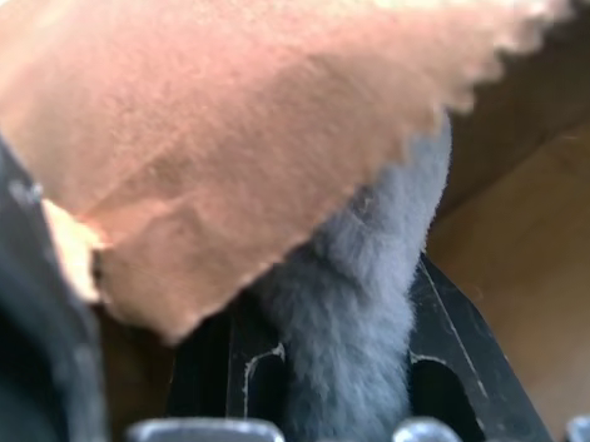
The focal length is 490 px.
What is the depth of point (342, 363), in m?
0.059
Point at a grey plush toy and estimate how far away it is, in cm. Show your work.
Position in the image: (360, 274)
Endpoints: (273, 269), (408, 292)
Apparent size = sqrt((408 - 273)^2 + (292 - 269)^2) = 137 px
Real size: about 1.8 cm
Depth = focal length * real size / apparent size = 490 * 1.8 / 137 = 6.4 cm
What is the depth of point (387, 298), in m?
0.061
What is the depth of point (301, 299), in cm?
6.1
